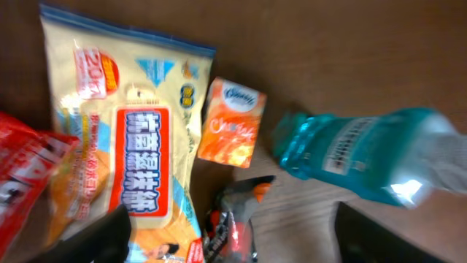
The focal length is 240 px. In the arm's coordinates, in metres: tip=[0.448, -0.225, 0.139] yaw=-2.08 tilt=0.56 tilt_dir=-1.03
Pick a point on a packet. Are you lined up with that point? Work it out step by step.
Packet: pixel (237, 102)
Going straight down, the gripper lands at: (192, 173)
Offset right in the image ≈ 0.041 m
Offset up in the image ≈ 0.064 m
Image right, in the arm's axes = (cos(yaw), sin(yaw)) = (cos(-2.08), sin(-2.08)) = (-0.487, -0.873)
Image up, in the arm's axes = (-sin(yaw), cos(yaw)) = (0.873, -0.487)
Move = offset right × image right + offset up × image up = 0.041 × (-0.487, -0.873) + 0.064 × (0.873, -0.487) = (0.036, -0.067) m
Target = tip + move = (0.448, -0.225) + (0.036, -0.067) = (0.484, -0.292) m
Distance to move = √(0.036² + (-0.067)²) = 0.076 m
Lined up (within 0.02 m)? 0.076 ≥ 0.02, so no
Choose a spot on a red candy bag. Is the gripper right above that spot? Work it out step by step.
Red candy bag: pixel (33, 150)
Going straight down, the gripper lands at: (192, 173)
Offset right in the image ≈ -0.114 m
Offset up in the image ≈ 0.020 m
Image right, in the arm's axes = (cos(yaw), sin(yaw)) = (cos(-2.08), sin(-2.08)) = (-0.487, -0.873)
Image up, in the arm's axes = (-sin(yaw), cos(yaw)) = (0.873, -0.487)
Move = offset right × image right + offset up × image up = -0.114 × (-0.487, -0.873) + 0.020 × (0.873, -0.487) = (0.073, 0.090) m
Target = tip + move = (0.448, -0.225) + (0.073, 0.090) = (0.521, -0.135) m
Distance to move = √(0.073² + 0.090²) = 0.116 m
Lined up (within 0.02 m)? 0.116 ≥ 0.02, so no
